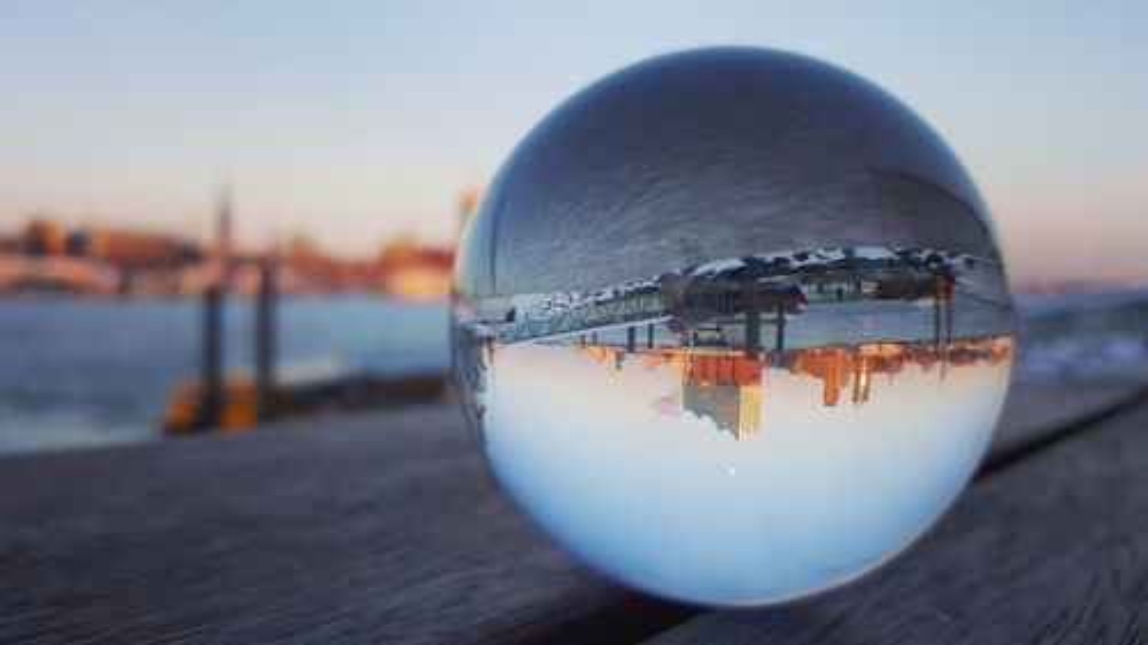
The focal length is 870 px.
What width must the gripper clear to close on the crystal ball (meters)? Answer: 0.080 meters.
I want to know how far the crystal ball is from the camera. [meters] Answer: 0.117 meters.
